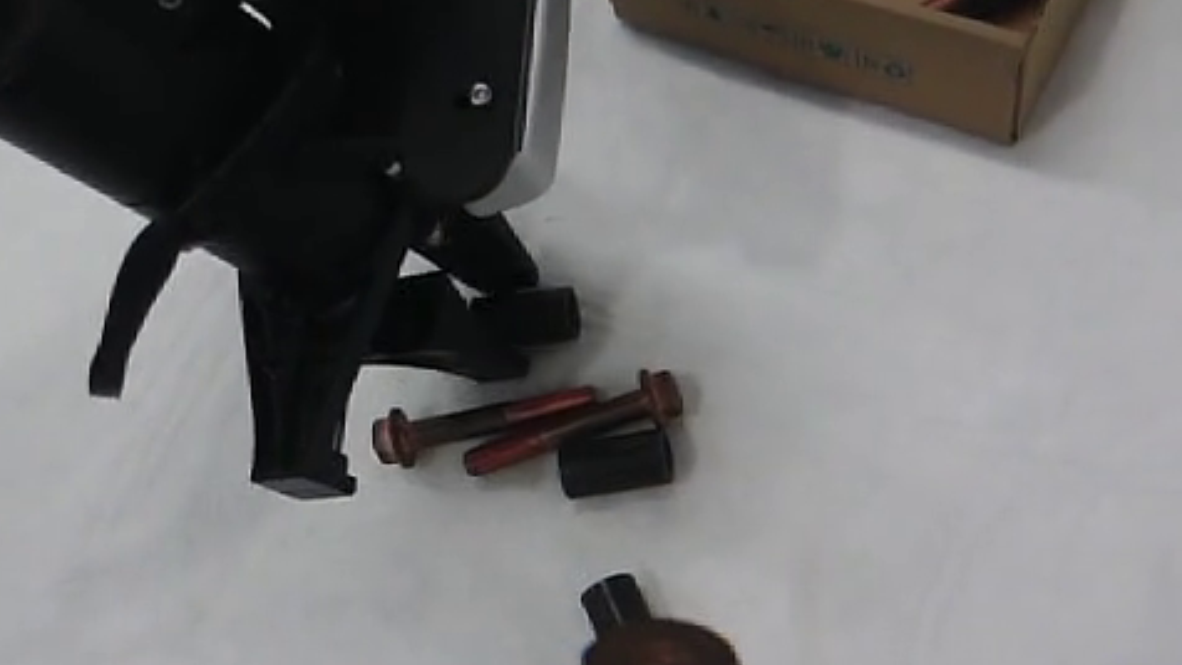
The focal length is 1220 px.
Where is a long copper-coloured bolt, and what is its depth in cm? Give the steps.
Position in the image: (654, 400)
Edges: (473, 450), (678, 391)
Size in the image = sqrt((678 - 473)^2 + (450 - 391)^2) = 213 px
True size ≈ 6.8 cm
Depth = focal length * true size / size in the image = 1220 * 6.8 / 213 = 38.9 cm
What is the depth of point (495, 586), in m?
0.382
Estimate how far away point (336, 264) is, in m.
0.295
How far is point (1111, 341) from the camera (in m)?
0.360
